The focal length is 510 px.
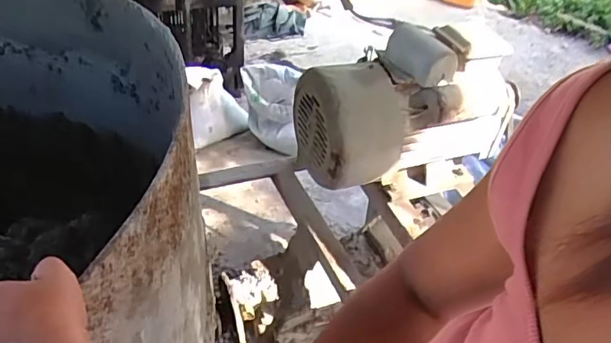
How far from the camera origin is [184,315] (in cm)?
69.0

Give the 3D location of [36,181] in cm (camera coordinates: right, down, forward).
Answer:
(-58.1, 2.2, 109.9)

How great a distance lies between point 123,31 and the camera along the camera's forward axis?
3.400 feet

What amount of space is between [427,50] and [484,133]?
23.9 centimetres

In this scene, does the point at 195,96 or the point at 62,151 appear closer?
the point at 62,151

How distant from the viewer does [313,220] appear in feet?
4.14

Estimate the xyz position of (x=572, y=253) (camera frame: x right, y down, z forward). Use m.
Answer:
(0.117, 0.036, 0.223)

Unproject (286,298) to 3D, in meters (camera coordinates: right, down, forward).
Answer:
(-0.044, 0.301, 1.208)

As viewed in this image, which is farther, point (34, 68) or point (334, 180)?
point (34, 68)

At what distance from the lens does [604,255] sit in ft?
0.69

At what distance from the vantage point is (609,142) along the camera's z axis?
23.9 cm

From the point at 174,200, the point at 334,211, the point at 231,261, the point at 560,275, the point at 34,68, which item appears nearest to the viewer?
the point at 560,275

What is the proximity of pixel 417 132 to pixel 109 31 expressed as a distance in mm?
677

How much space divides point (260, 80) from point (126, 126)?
124.4cm

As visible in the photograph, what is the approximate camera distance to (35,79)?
1.31 meters

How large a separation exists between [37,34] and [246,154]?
1323 millimetres

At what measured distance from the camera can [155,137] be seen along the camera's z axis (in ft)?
3.64

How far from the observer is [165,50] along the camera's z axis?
2.795ft

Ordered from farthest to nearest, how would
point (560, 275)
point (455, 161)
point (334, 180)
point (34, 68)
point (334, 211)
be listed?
point (334, 211) → point (34, 68) → point (455, 161) → point (334, 180) → point (560, 275)

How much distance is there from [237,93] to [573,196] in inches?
104.56

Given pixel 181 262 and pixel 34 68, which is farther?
pixel 34 68

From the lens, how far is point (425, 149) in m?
1.06

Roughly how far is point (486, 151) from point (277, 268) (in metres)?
0.56
